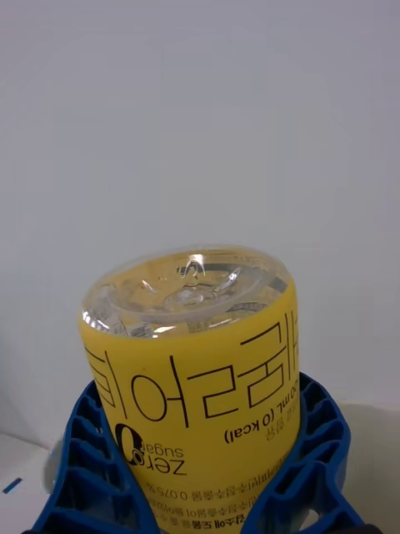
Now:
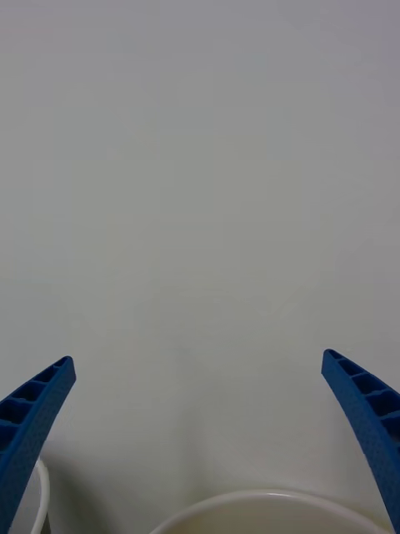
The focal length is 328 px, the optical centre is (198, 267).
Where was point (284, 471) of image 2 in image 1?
[353, 389]
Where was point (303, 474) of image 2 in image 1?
[365, 389]
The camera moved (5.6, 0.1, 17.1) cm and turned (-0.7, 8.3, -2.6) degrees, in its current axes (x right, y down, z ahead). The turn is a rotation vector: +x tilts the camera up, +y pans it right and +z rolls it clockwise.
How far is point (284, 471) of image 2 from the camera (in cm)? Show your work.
In image 1: (353, 389)
Lens distortion: small
Corrected for the turn = (353, 389) rotated by (0.7, -8.3, 2.6) degrees = (293, 384)
Disparity in y = 384 - 471 = -87 px
Pixels from centre = 384 - 267 = 117 px
Depth = (focal length * move down - pixels from centre * move ahead) / disparity = (328 * 0.1 - 117 * 17.1) / (-87) = (32.8 - 2000.7) / (-87) = -1967.9 / (-87) = 22.6 cm
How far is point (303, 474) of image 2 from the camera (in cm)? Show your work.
In image 1: (365, 389)
Lens distortion: small
Corrected for the turn = (365, 389) rotated by (0.7, -8.3, 2.6) degrees = (303, 383)
Disparity in y = 383 - 474 = -91 px
Pixels from centre = 383 - 267 = 116 px
Depth = (focal length * move down - pixels from centre * move ahead) / disparity = (328 * 0.1 - 116 * 17.1) / (-91) = (32.8 - 1983.6) / (-91) = -1950.8 / (-91) = 21.4 cm
